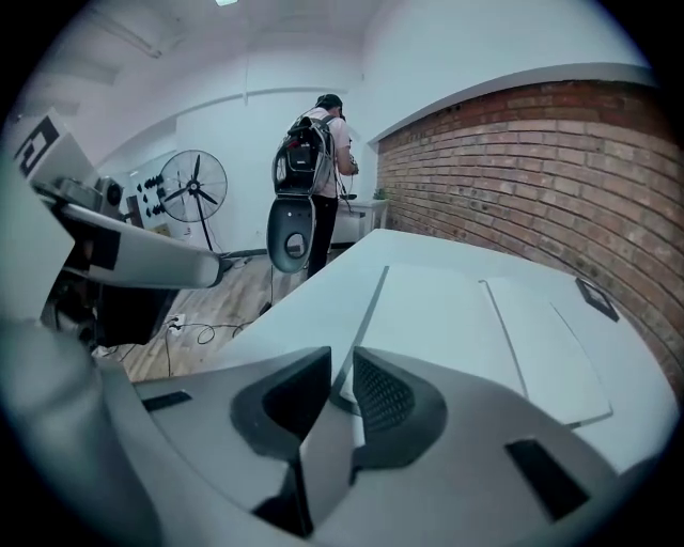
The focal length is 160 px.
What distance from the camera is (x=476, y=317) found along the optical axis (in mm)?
154

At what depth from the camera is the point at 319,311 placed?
176 mm

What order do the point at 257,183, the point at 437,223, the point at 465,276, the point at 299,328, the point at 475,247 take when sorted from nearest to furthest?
the point at 299,328, the point at 465,276, the point at 475,247, the point at 437,223, the point at 257,183

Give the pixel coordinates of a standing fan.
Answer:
(196, 190)

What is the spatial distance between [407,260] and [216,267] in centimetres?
29.1

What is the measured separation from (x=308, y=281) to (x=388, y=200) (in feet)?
5.189

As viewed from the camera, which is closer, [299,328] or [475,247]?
[299,328]

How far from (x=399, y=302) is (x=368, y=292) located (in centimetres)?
4.2

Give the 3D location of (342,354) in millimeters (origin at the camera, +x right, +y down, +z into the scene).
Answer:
(1, 77, 137)

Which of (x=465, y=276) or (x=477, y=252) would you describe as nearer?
(x=465, y=276)

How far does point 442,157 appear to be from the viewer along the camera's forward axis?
31.83 inches

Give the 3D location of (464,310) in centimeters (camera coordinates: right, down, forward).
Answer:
(15.2, 5.0, 16.7)

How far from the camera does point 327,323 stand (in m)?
0.161

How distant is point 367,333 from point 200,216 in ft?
6.607

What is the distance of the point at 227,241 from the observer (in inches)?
75.88

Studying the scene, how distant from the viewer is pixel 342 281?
0.758 feet

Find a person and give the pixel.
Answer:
(341, 133)

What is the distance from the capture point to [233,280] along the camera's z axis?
156.1 cm

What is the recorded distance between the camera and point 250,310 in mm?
1198
